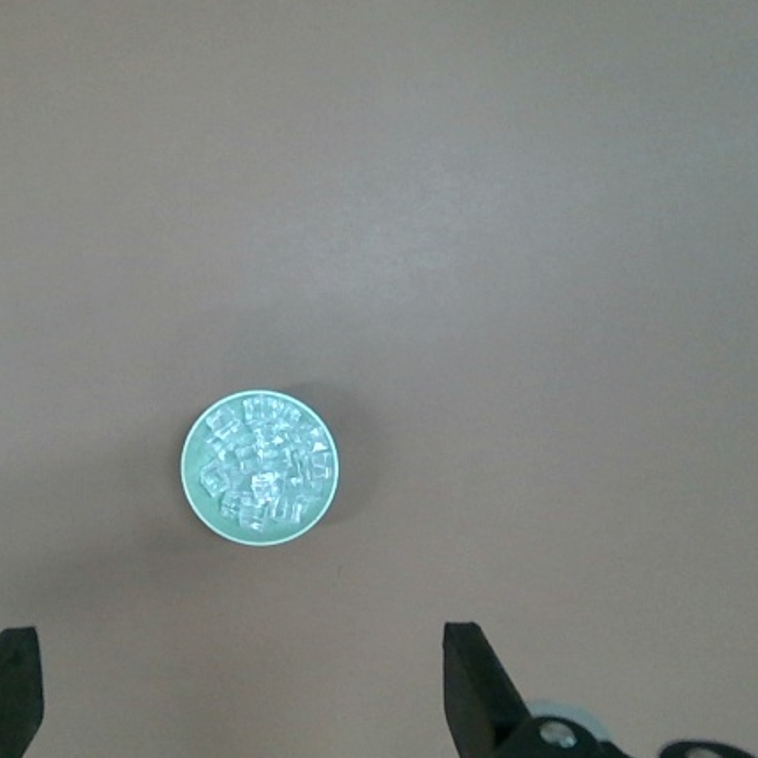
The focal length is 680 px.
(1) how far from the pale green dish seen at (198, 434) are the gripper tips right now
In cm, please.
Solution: 43.0 centimetres away.
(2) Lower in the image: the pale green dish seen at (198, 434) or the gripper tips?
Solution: In the image, the gripper tips appear lower than the pale green dish seen at (198, 434).
